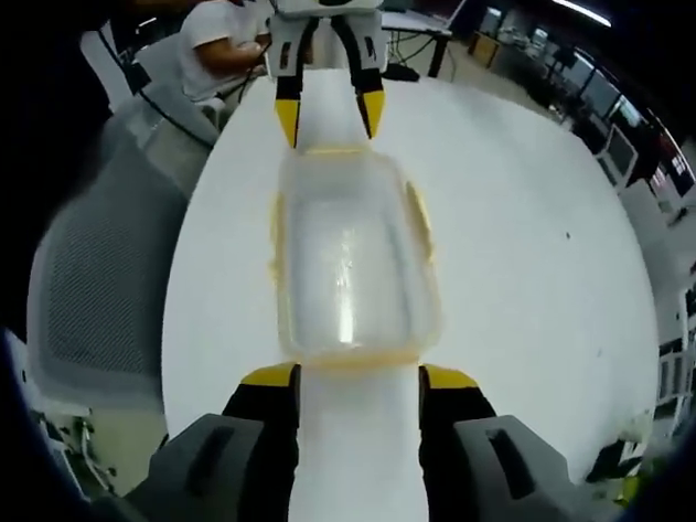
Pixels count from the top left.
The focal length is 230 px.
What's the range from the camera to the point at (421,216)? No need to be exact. About 256 mm.
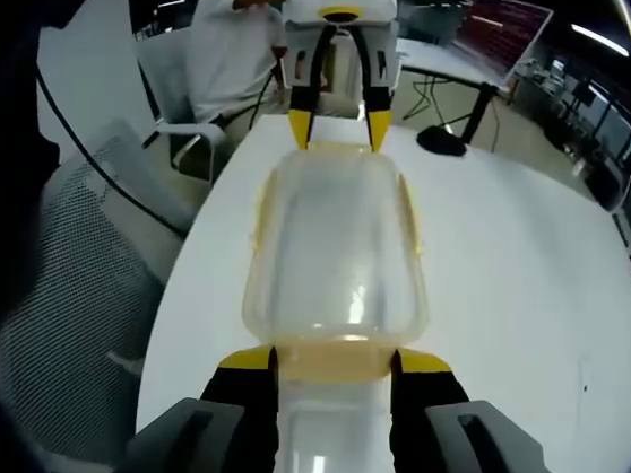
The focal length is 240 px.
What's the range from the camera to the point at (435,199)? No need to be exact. About 305 mm.
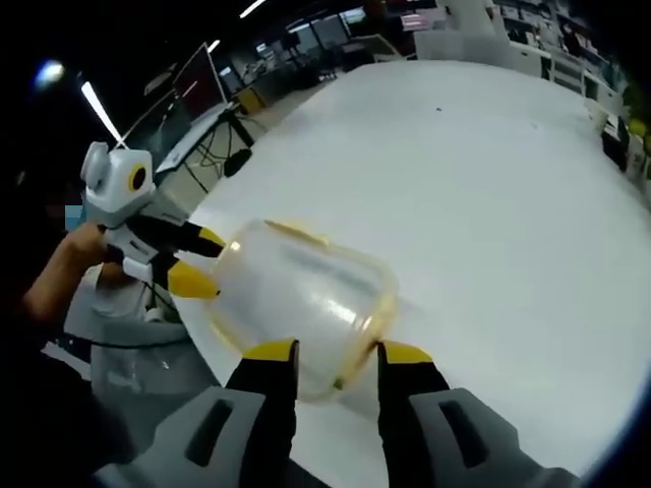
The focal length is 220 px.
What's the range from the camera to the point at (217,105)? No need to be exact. About 480 mm.
